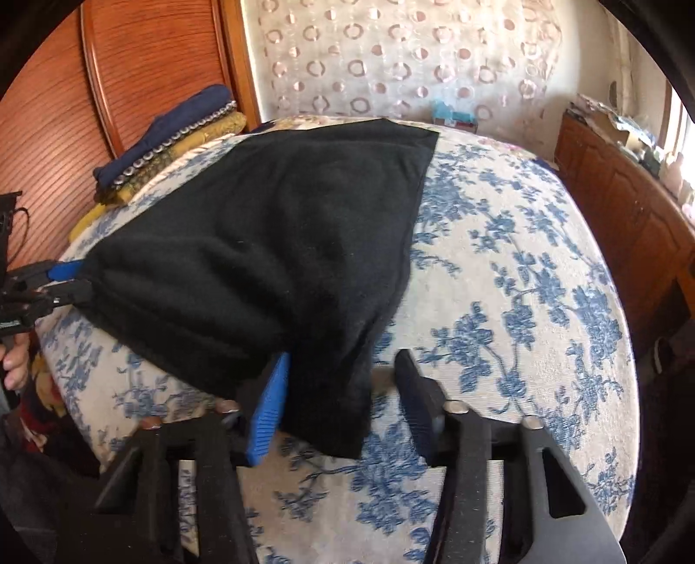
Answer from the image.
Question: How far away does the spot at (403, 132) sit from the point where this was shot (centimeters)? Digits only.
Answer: 25.8

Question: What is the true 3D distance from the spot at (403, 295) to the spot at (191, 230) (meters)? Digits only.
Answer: 0.172

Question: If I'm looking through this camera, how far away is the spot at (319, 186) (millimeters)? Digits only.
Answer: 179

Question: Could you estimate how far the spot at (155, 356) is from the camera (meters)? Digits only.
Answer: 0.126

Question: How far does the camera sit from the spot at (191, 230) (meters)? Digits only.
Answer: 0.192

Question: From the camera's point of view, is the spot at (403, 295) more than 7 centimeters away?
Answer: Yep.

